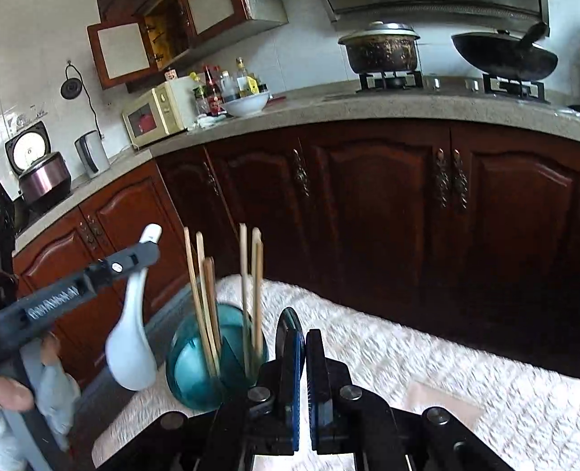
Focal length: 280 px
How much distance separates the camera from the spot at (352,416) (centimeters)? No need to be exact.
Roughly 7 cm from the viewpoint.
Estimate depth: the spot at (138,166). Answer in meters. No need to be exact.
The camera is 1.11 m from the spot at (138,166).
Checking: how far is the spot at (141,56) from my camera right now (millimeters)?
Looks like 1128 mm.
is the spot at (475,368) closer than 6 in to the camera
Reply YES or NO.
NO
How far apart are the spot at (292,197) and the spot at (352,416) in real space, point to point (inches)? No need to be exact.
Roughly 33 in.
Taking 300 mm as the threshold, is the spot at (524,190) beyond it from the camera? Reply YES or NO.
YES
